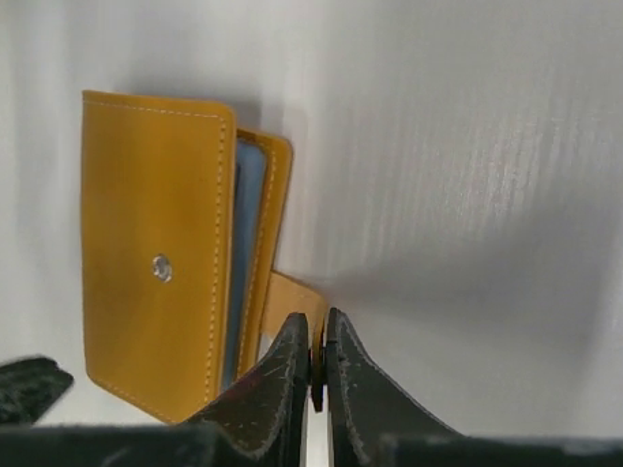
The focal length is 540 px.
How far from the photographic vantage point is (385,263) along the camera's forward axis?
14.7 centimetres

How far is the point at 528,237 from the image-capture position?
0.125 m

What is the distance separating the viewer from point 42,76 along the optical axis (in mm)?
219

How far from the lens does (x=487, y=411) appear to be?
0.450 feet

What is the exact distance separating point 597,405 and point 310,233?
8.8cm

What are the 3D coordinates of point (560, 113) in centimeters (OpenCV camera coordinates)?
(5.6, -2.7, 11.8)

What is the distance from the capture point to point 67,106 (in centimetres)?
21.4

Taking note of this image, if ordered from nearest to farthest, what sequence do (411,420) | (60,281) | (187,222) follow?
(411,420) < (187,222) < (60,281)

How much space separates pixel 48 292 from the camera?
0.242 m

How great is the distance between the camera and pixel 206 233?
6.01 inches

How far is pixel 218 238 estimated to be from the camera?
151 millimetres

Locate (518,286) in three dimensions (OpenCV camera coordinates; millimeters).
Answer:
(51, 13, 128)

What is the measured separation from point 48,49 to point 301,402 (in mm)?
192

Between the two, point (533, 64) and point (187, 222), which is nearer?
point (533, 64)

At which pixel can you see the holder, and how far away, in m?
[156, 263], 0.168 m

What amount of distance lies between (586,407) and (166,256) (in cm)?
12.2

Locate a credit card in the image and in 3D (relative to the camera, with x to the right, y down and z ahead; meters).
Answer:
(247, 241), at (-0.019, 0.002, 0.157)

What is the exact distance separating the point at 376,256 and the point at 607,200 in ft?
0.195

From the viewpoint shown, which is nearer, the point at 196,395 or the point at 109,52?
the point at 196,395
